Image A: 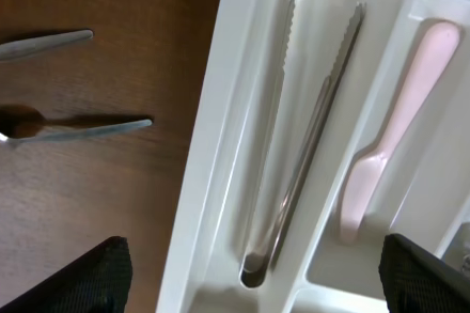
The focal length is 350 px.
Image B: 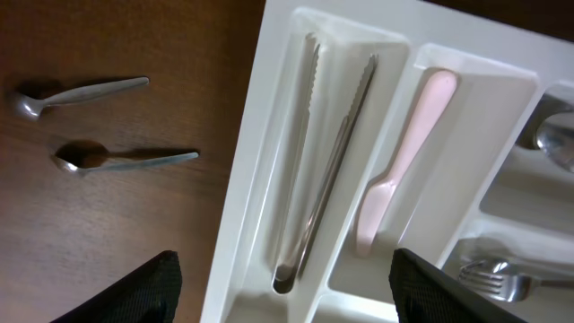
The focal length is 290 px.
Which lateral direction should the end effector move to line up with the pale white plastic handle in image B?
right
